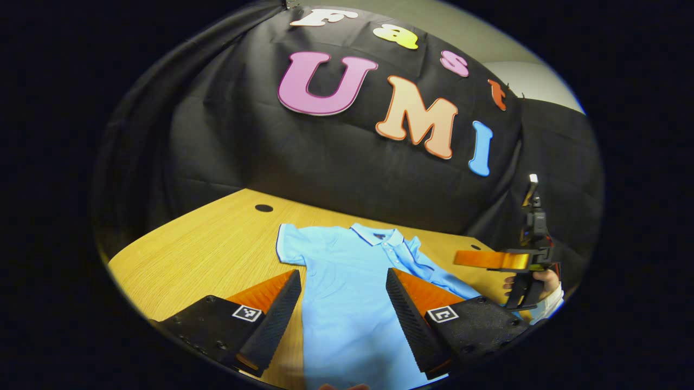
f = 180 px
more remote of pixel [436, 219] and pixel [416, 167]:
Pixel [436, 219].
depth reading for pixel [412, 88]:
48 cm.
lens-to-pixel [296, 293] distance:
12 cm.
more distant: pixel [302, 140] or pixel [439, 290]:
Pixel [302, 140].
